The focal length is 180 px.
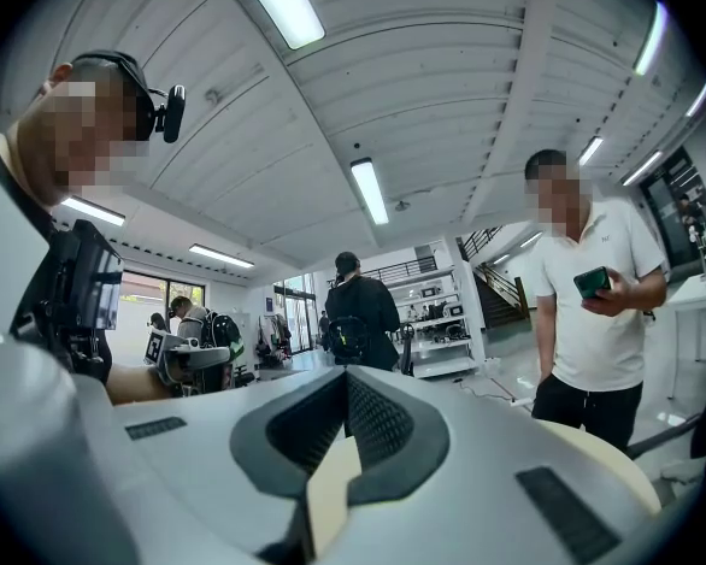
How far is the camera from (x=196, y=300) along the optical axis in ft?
10.93

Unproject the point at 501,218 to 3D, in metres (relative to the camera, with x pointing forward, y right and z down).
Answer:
(3.034, 3.062, -1.274)

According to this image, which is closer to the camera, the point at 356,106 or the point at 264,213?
the point at 356,106

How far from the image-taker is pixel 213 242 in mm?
2546

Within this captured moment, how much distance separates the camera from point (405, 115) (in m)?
1.22

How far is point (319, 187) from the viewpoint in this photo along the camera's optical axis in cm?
197.3

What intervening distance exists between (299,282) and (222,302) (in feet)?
7.77

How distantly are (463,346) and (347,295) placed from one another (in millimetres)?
3382

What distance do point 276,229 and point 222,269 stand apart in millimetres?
2168

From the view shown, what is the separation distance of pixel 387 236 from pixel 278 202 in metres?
2.23

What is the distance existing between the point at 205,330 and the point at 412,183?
109.38 inches

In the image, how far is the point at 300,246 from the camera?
3353 mm

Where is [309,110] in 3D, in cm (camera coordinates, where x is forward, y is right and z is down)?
(93.5, -29.2, -118.2)

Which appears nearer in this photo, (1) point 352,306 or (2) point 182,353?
(2) point 182,353

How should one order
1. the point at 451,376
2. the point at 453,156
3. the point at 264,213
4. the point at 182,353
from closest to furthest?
the point at 182,353 → the point at 453,156 → the point at 264,213 → the point at 451,376

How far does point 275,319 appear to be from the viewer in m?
4.87

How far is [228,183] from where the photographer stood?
1565 mm

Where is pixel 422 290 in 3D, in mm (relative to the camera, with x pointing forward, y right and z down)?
(3093, 1213, 152)

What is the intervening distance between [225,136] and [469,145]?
96.58 inches

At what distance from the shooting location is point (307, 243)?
10.881 feet

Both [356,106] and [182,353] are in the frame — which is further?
[356,106]

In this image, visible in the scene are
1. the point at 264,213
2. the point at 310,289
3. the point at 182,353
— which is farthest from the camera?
the point at 310,289

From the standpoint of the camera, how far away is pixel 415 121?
1.28 metres
